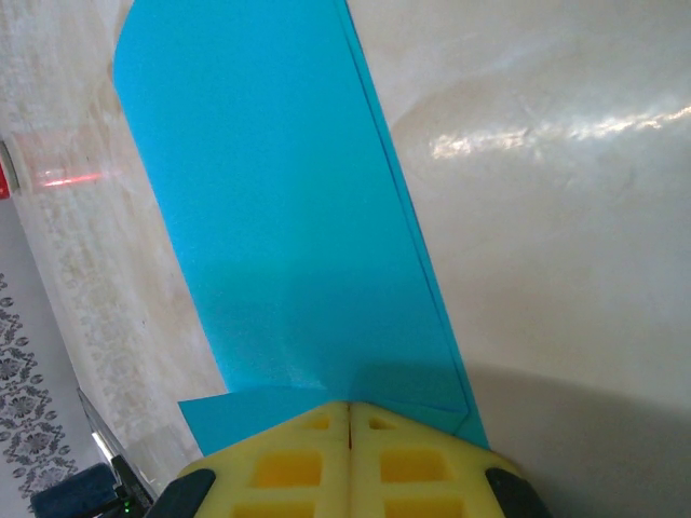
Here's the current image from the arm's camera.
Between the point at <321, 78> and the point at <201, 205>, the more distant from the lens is the point at <201, 205>.
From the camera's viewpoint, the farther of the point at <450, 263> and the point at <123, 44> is the point at <123, 44>.
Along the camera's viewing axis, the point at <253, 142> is 92 millimeters out.
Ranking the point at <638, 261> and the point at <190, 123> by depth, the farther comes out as the point at <190, 123>.
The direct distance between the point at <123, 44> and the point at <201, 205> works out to 58 millimeters.
